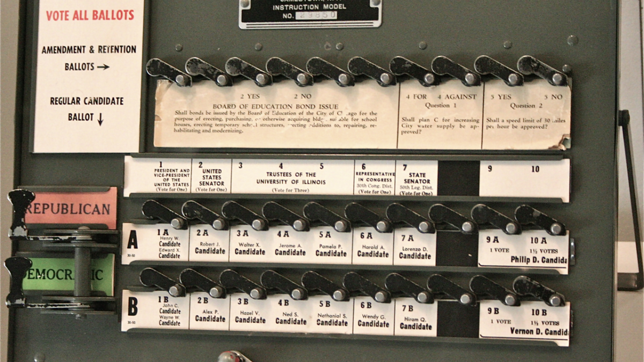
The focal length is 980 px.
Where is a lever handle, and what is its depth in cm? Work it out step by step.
Position in the image: (409, 218)
Endpoints: (387, 207), (435, 230)
Apparent size = sqrt((435 - 387)^2 + (230 - 207)^2) = 53 px
True size ≈ 3.3 cm
Distance = focal length * true size / apparent size = 980 * 3.3 / 53 = 61.0 cm
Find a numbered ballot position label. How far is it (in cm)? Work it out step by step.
Position in the image: (525, 321)
Endpoints: (480, 318), (569, 325)
Apparent size = sqrt((569 - 480)^2 + (325 - 318)^2) = 89 px
True size ≈ 5.5 cm
Distance = focal length * true size / apparent size = 980 * 5.5 / 89 = 60.6 cm
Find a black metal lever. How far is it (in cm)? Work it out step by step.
Position in the image: (408, 288)
Endpoints: (385, 279), (433, 300)
Apparent size = sqrt((433 - 385)^2 + (300 - 279)^2) = 52 px
True size ≈ 3.2 cm
Distance = focal length * true size / apparent size = 980 * 3.2 / 52 = 60.3 cm
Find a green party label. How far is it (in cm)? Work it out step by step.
Position in the image: (65, 274)
Endpoints: (24, 277), (113, 274)
Apparent size = sqrt((113 - 24)^2 + (277 - 274)^2) = 89 px
True size ≈ 5.8 cm
Distance = focal length * true size / apparent size = 980 * 5.8 / 89 = 63.9 cm
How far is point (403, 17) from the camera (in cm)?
62.0
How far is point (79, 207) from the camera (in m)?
0.64
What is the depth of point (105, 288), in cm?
63.1
